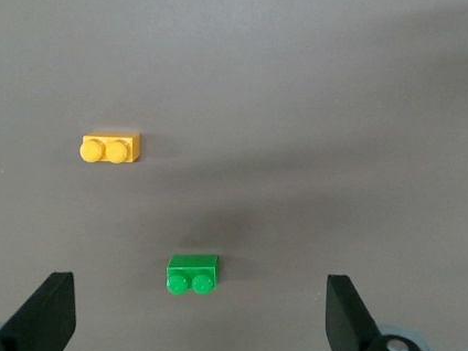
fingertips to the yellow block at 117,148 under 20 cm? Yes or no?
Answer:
No.
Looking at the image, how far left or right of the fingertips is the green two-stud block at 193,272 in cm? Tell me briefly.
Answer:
About 3.6 cm to the left.
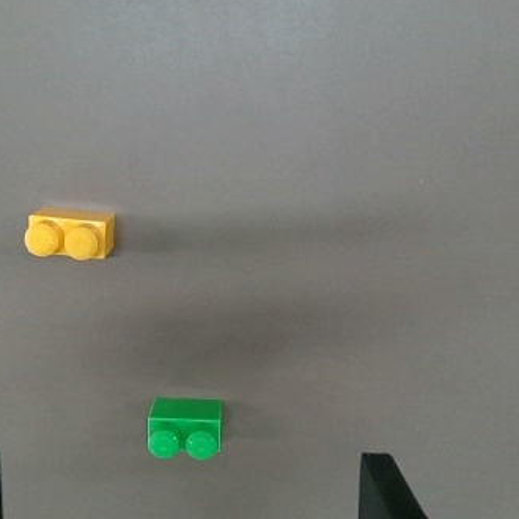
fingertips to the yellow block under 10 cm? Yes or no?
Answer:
No.
